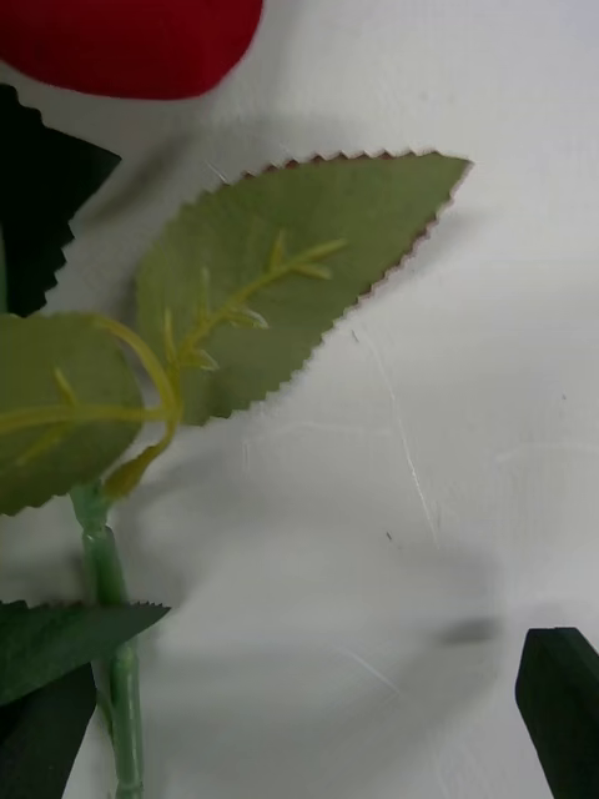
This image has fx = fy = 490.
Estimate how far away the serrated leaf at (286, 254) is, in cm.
7.9
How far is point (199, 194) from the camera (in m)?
0.080
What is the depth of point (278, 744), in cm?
11.3
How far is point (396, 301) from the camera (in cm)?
8.8
